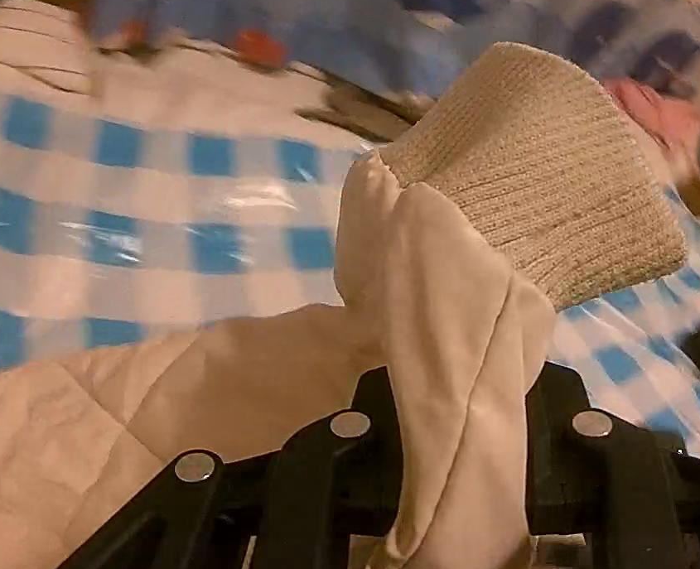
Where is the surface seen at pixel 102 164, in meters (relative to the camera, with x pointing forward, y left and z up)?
(0.473, 0.260, 0.109)

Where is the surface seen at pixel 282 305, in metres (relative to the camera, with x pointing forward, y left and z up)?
(0.500, 0.067, -0.021)

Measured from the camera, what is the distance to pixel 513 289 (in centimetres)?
8.6

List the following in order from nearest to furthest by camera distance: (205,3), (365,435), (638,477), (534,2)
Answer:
(638,477) → (365,435) → (205,3) → (534,2)

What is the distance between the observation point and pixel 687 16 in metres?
1.000

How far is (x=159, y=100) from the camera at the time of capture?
0.560 metres

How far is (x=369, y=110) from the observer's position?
76.5 centimetres

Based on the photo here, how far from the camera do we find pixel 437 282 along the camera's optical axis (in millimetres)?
86

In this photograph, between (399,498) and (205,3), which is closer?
(399,498)

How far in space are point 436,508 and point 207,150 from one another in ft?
1.773

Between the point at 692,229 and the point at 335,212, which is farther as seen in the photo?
the point at 692,229

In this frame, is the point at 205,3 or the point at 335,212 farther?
the point at 205,3

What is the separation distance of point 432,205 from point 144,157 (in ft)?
1.605

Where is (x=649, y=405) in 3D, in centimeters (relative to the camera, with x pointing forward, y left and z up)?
(52.7, -34.4, -15.9)

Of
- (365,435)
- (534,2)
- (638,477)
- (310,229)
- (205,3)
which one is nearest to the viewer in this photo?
(638,477)

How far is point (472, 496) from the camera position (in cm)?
7.2

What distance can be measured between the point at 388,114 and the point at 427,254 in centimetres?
72.5

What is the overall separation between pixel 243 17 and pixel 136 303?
549mm

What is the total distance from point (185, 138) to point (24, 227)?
0.219 metres

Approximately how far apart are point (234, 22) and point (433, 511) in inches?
33.35

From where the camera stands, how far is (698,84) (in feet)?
4.005

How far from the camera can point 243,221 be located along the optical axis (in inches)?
21.04

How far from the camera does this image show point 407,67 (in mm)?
806
